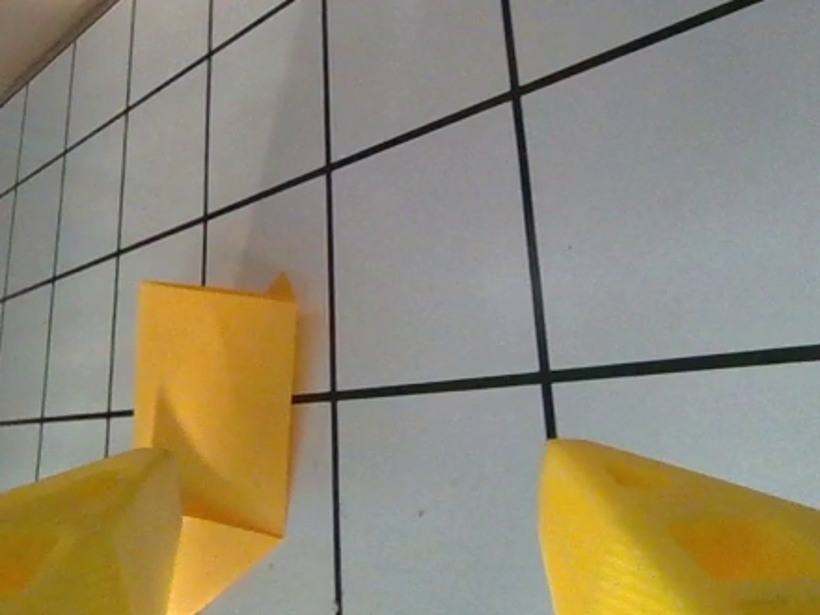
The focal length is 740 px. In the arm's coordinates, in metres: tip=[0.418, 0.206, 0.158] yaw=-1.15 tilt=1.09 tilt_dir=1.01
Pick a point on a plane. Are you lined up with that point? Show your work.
Plane: at (218, 401)
Where the gripper would land if lowered straight down: (767, 480)
Offset right in the image: about -0.215 m
Offset up in the image: about 0.039 m
Image right, in the arm's axes = (cos(yaw), sin(yaw)) = (cos(-1.15), sin(-1.15)) = (0.408, -0.913)
Image up, in the arm's axes = (-sin(yaw), cos(yaw)) = (0.913, 0.408)
Move = offset right * image right + offset up * image up = -0.215 * (0.408, -0.913) + 0.039 * (0.913, 0.408) = (-0.052, 0.212) m
Target = tip + move = (0.418, 0.206) + (-0.052, 0.212) = (0.366, 0.418) m
Length of the move = sqrt((-0.052)^2 + 0.212^2) = 0.218 m
Lined up (within 0.02 m)? 0.218 >= 0.02, so no
